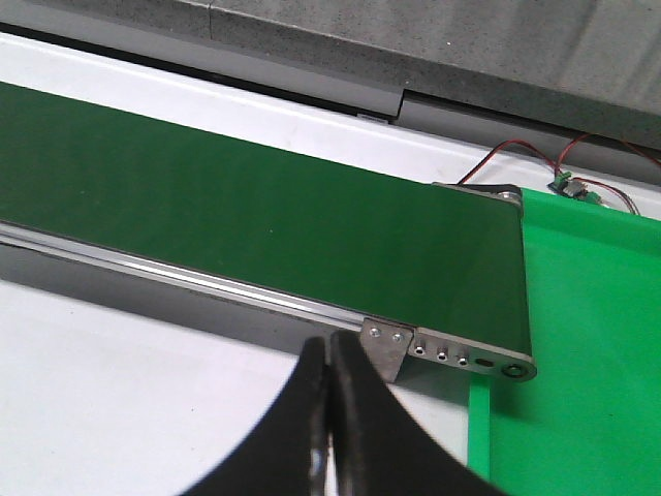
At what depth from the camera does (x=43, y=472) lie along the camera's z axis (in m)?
0.308

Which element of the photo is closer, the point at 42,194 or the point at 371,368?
the point at 371,368

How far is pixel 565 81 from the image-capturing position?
0.536 m

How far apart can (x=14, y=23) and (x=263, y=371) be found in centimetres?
53.8

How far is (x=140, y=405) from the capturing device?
0.344m

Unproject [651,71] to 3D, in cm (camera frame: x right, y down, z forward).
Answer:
(36.7, -18.6, 58.0)

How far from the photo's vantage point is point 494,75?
525 mm

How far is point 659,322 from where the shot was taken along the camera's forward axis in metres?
0.443

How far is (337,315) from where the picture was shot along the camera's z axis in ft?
1.104

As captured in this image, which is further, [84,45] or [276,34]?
[84,45]

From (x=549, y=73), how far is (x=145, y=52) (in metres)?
0.457

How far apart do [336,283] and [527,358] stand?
0.130 m

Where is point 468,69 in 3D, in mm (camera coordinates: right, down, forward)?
(146, -171, 527)

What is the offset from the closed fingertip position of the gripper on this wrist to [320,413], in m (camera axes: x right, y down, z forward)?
(-0.004, -0.003, -0.033)

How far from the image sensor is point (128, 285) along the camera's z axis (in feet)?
1.283

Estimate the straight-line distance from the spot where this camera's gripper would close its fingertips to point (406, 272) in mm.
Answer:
251

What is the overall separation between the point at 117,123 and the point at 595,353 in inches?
17.20

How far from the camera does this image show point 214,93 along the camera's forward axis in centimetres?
60.1

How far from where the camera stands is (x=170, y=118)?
559 millimetres

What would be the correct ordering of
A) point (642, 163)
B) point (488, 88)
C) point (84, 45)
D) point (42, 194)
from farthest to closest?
point (84, 45) → point (642, 163) → point (488, 88) → point (42, 194)

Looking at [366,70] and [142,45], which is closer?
[366,70]

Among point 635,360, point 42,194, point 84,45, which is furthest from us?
point 84,45

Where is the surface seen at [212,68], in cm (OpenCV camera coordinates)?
(-13.5, -19.7, 60.2)

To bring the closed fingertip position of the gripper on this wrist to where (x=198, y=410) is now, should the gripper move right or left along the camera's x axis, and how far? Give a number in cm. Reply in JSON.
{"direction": "left", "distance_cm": 9.0}

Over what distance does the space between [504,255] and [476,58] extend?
0.858 ft

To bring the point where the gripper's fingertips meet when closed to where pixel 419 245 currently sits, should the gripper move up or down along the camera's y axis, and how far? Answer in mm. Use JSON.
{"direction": "up", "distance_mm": 25}

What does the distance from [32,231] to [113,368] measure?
0.353 feet
